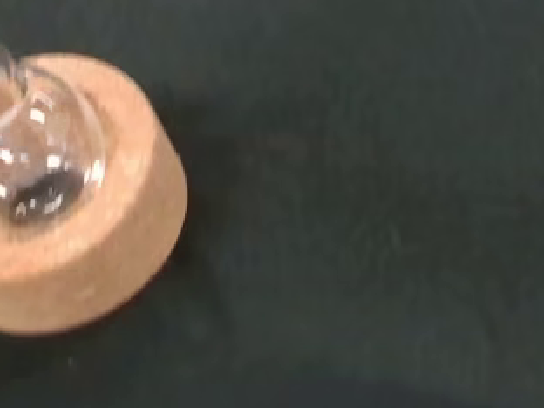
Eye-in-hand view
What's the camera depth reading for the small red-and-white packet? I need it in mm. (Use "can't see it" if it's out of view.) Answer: can't see it
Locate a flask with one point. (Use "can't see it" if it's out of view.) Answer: (11,149)
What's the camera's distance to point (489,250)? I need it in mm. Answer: 290 mm.
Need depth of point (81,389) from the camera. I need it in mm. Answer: 294 mm.
